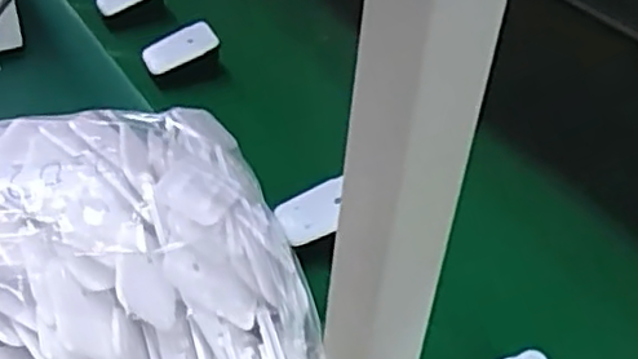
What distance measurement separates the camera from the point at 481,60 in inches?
12.35

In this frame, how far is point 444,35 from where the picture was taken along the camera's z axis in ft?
0.990

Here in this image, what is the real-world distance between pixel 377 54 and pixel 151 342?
0.217 m

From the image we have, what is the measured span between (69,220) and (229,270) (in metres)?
0.096

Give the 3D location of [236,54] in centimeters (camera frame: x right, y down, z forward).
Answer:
(-17.6, -26.2, 168.4)

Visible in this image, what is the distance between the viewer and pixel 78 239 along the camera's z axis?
43.4 centimetres

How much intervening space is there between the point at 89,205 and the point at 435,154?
0.696 ft

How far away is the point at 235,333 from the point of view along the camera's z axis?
0.464 metres

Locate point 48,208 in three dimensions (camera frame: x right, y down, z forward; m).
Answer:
(-0.156, 0.017, 0.450)

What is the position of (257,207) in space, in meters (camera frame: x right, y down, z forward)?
(-0.039, 0.017, 0.502)

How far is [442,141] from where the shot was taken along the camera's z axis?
1.108ft

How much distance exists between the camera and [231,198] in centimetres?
49.2

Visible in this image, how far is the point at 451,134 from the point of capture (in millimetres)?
335

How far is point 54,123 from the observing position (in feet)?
1.702

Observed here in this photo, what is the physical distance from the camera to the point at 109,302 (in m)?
0.449

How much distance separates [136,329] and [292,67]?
1279 millimetres

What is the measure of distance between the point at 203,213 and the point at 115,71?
0.377m
